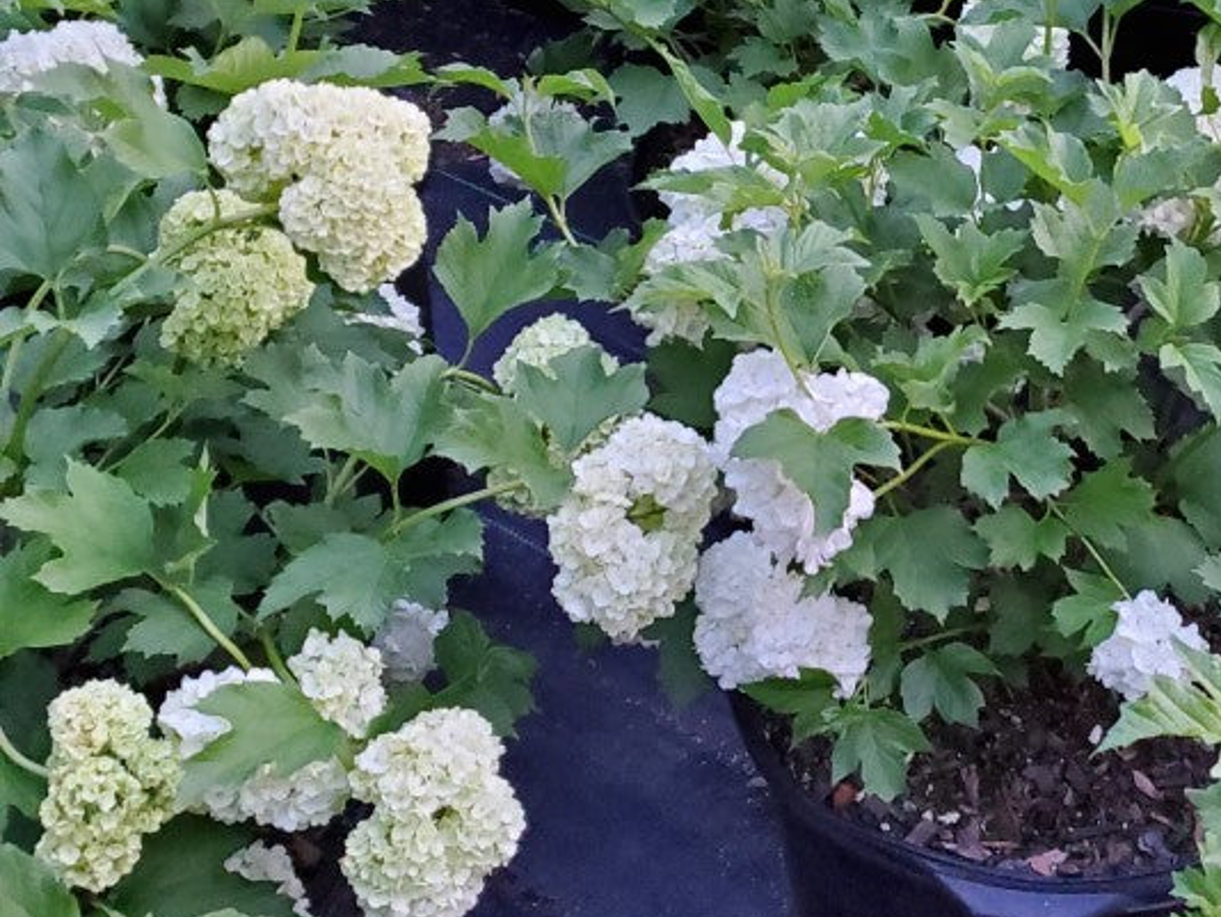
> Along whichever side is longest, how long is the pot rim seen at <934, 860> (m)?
0.25
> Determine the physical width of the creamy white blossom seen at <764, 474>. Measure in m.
0.11
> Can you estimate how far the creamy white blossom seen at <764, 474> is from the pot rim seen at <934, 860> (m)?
0.25
